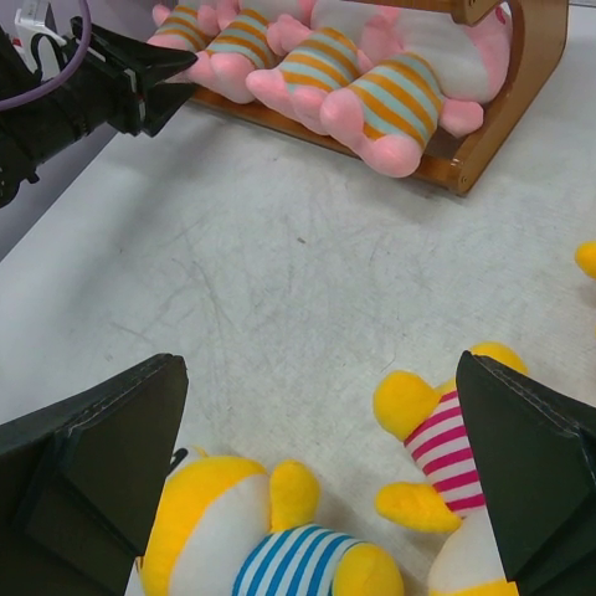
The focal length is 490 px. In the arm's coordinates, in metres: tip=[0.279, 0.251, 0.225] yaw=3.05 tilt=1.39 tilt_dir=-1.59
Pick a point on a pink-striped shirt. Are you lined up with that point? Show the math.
Pink-striped shirt: at (438, 446)
Where the gripper would land if it went straight down: (424, 457)
Error right in the picture ~ 0.011 m
Error up in the picture ~ 0.004 m
Picture right, in the arm's axes = (cos(yaw), sin(yaw)) = (cos(3.05), sin(3.05)) = (-0.996, 0.091)
Picture up, in the arm's axes = (-sin(yaw), cos(yaw)) = (-0.091, -0.996)
Move = error right * picture right + error up * picture up = 0.011 * (-0.996, 0.091) + 0.004 * (-0.091, -0.996) = (-0.011, -0.003) m
New position = tip + move = (0.279, 0.251) + (-0.011, -0.003) = (0.268, 0.248) m
Distance to move = sqrt((-0.011)**2 + (-0.003)**2) = 0.011 m
Lined up (within 0.02 m)? 0.011 < 0.02, so yes
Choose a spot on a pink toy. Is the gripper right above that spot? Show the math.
Pink toy: at (446, 67)
Where the gripper would land if it went straight down: (424, 457)
Error right in the picture ~ 0.054 m
Error up in the picture ~ 0.293 m
Picture right, in the arm's axes = (cos(yaw), sin(yaw)) = (cos(3.05), sin(3.05)) = (-0.996, 0.091)
Picture up, in the arm's axes = (-sin(yaw), cos(yaw)) = (-0.091, -0.996)
Move = error right * picture right + error up * picture up = 0.054 * (-0.996, 0.091) + 0.293 * (-0.091, -0.996) = (-0.080, -0.287) m
New position = tip + move = (0.279, 0.251) + (-0.080, -0.287) = (0.199, -0.036) m
Distance to move = sqrt((-0.080)**2 + (-0.287)**2) = 0.298 m
Lined up (within 0.02 m)? 0.298 >= 0.02, so no
